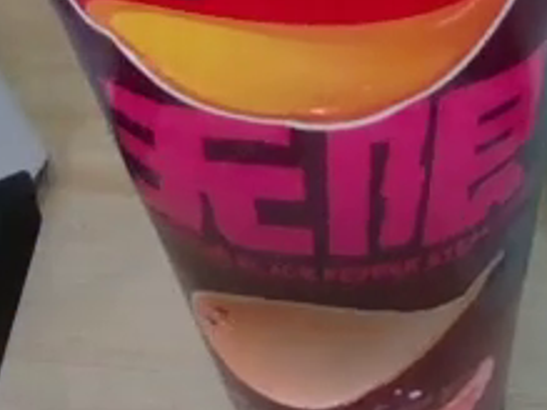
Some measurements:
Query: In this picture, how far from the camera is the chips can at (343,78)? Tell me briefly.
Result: That's 7.9 cm.
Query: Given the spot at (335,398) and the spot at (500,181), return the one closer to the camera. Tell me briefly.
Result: Closer: the spot at (500,181)
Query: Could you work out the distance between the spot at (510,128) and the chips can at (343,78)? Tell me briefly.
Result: approx 2.6 cm
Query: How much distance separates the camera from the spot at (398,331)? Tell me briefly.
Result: 11.8 cm or so.
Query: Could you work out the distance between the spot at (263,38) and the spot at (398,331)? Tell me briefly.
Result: Best guess: 5.7 cm.
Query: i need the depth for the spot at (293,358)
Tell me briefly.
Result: About 12.4 cm from the camera.
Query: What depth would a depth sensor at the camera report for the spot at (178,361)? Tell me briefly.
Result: Close to 22.2 cm.
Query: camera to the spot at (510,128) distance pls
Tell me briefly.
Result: I'd say 9.4 cm.
